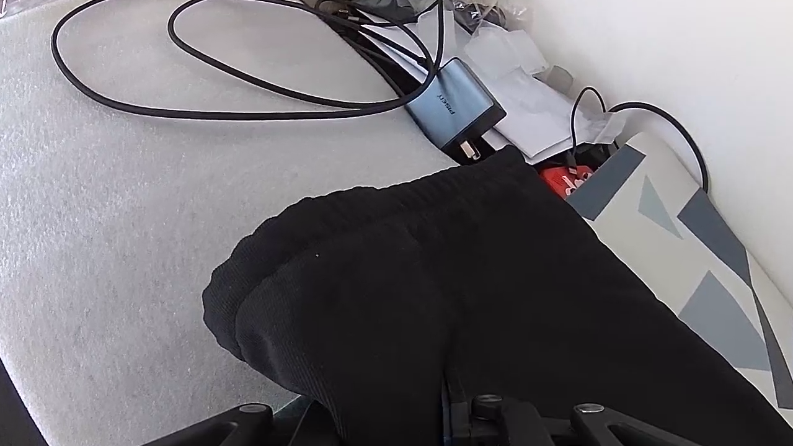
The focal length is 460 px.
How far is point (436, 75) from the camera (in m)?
0.333
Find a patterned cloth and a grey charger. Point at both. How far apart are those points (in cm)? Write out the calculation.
Patterned cloth: at (748, 305), depth ≈ 34.8 cm
Grey charger: at (456, 103), depth ≈ 32.9 cm
Difference in the image plane ≈ 31.8 cm
Depth difference = 34.8 - 32.9 = 1.9 cm
Distance = √(difference in the image plane² + depth difference²) = √(31.8² + 1.9²) = 31.9 cm
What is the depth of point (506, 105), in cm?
38.6
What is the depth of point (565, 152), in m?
0.391
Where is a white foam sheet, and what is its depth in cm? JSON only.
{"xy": [109, 169], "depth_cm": 17.2}
